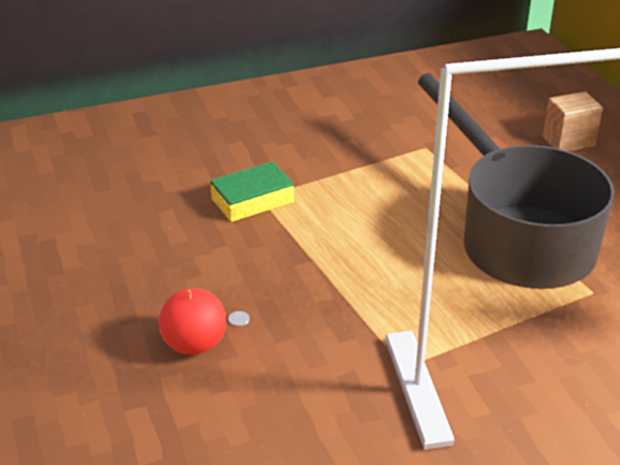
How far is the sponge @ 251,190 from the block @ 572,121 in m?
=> Around 0.46 m.
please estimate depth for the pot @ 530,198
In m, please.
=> Around 1.31 m.
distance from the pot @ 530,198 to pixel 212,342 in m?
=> Around 0.48 m.
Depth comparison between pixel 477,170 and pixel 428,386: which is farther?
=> Pixel 477,170.
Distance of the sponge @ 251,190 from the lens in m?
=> Around 1.30 m.
